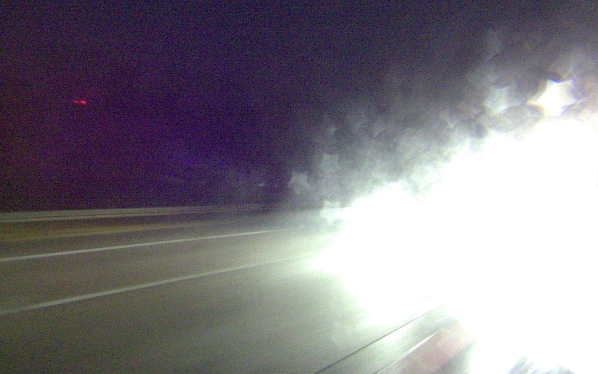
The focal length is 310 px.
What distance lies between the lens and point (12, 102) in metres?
14.5

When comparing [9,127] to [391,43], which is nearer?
[391,43]

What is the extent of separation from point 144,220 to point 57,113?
8162 millimetres

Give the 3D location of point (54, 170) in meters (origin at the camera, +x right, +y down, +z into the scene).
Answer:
(-12.15, -0.61, 15.59)

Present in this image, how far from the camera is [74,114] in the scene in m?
16.0

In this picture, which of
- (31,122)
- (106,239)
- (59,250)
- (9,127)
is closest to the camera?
(59,250)

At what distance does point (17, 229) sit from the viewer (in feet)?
31.2

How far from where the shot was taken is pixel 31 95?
14527mm

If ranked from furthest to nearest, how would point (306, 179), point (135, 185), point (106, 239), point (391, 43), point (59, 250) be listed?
point (306, 179)
point (135, 185)
point (106, 239)
point (59, 250)
point (391, 43)

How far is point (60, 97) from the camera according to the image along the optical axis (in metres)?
13.8

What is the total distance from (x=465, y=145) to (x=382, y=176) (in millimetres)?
27228

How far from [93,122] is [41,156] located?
11.8 feet

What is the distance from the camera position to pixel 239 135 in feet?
80.3

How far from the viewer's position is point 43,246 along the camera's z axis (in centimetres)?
774

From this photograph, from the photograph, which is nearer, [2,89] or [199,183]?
[2,89]

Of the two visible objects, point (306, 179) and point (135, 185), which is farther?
point (306, 179)

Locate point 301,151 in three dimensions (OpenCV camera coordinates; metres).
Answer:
(0.55, -2.60, 26.28)

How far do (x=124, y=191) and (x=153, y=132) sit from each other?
4.07 m

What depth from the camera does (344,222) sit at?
13563 millimetres

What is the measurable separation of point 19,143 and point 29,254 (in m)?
11.0

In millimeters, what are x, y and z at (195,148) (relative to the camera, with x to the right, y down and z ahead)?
(-6873, -2307, 21310)

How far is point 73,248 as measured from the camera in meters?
7.56

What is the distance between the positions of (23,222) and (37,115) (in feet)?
20.4
